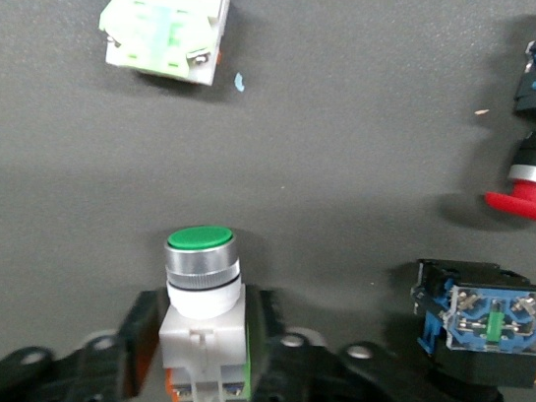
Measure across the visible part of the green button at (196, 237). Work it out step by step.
True span ≈ 2.4 cm
Opposite edges: (168, 237), (231, 237)
Span in pixels = 231 - 168 = 63 px
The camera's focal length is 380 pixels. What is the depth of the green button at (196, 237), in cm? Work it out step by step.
Distance = focal length * true span / span in pixels = 380 * 2.4 / 63 = 14.5 cm
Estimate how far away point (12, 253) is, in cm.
16.6
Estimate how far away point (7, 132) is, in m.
0.157
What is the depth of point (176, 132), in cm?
15.5
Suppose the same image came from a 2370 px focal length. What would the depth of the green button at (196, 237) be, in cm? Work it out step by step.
Distance = focal length * true span / span in pixels = 2370 * 2.4 / 63 = 90.3 cm
